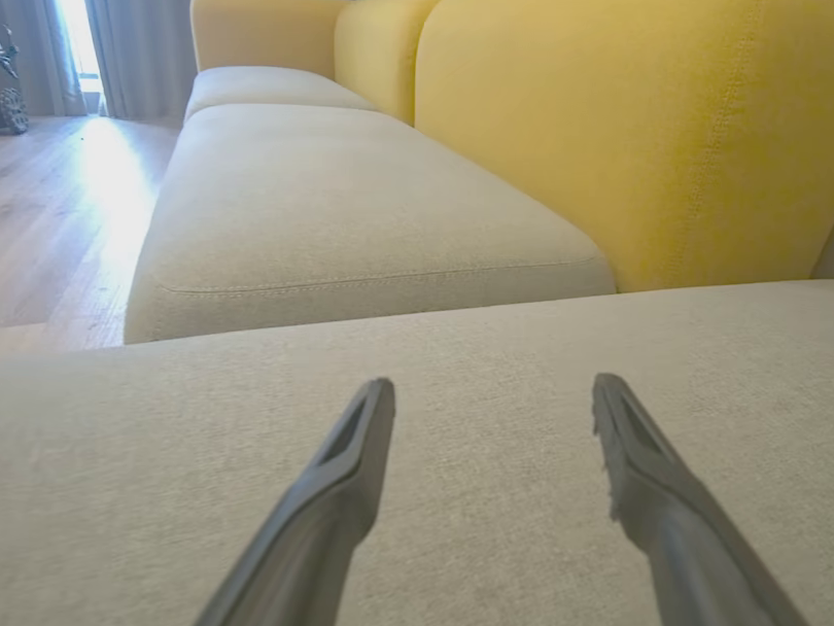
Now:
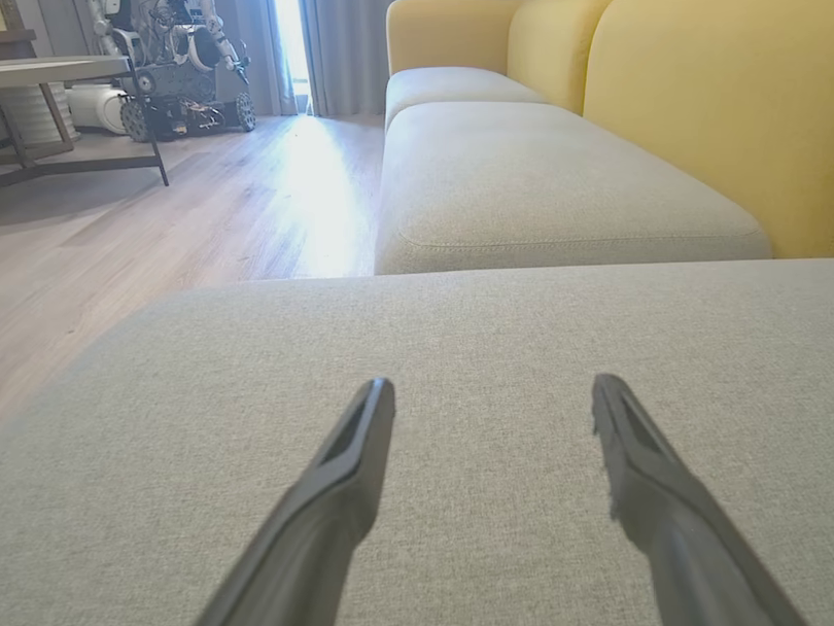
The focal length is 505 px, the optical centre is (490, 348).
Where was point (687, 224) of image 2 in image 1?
[523, 251]
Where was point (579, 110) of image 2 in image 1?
[409, 119]
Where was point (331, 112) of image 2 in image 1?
[130, 113]
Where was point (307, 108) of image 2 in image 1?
[99, 108]
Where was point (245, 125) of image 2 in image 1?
[14, 126]
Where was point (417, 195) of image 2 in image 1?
[183, 219]
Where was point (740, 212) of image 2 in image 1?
[579, 234]
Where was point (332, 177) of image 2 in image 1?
[124, 190]
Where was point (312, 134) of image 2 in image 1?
[103, 138]
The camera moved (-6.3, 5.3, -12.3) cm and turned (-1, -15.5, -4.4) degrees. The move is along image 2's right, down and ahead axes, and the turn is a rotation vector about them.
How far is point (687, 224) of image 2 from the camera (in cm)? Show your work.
Match in image 1: (523, 251)
Lens distortion: small
Corrected for the turn = (523, 251) rotated by (1, 15.5, 4.4) degrees = (675, 244)
Shift in y = 244 - 224 = 20 px
Pixels from centre = 244 - 348 = -104 px
Depth = (focal length * move down - pixels from centre * move ahead) / shift = (505 * 5.3 - (-104) * (-12.3)) / 20 = (2676.5 - 1279.2) / 20 = 1397.3 / 20 = 69.9 cm
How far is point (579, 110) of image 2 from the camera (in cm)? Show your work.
Match in image 1: (409, 119)
Lens distortion: small
Corrected for the turn = (409, 119) rotated by (1, 15.5, 4.4) degrees = (565, 108)
Shift in x = 565 - 579 = -14 px
Pixels from centre = 565 - 490 = 75 px
Depth = (focal length * move right - pixels from centre * move ahead) / shift = (505 * (-6.3) - 75 * (-12.3)) / (-14) = (-3181.5 - (-922.5)) / (-14) = -2259 / (-14) = 161.4 cm
